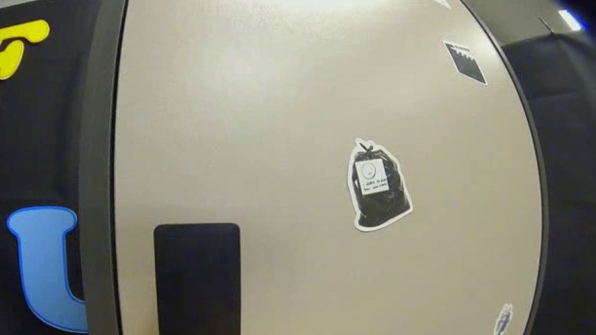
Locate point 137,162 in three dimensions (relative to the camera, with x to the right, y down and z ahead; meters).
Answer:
(-0.072, -0.005, 0.134)

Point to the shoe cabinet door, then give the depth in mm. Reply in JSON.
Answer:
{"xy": [314, 104], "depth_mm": 172}

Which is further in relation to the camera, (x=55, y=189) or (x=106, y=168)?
(x=55, y=189)

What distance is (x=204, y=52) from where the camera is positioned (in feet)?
0.522

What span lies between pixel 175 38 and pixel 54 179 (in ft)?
1.687

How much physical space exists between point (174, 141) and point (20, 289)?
56.7 centimetres

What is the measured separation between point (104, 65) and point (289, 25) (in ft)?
0.361

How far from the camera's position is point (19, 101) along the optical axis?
483mm

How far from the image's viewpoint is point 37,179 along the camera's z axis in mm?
462

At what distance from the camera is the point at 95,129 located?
13.2 centimetres

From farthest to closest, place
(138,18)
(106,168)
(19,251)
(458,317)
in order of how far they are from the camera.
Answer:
(19,251)
(458,317)
(138,18)
(106,168)

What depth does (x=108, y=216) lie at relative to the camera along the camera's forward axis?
0.123 m

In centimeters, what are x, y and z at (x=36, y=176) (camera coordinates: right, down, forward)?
(-48.6, -1.1, 46.2)

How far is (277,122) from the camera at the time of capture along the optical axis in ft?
0.531

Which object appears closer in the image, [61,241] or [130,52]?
[130,52]

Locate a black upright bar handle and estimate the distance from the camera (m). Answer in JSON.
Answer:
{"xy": [198, 308], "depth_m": 0.093}

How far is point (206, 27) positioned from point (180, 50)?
0.025 metres

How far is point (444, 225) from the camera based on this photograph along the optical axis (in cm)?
18.9

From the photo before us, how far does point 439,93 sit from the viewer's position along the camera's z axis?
8.41 inches
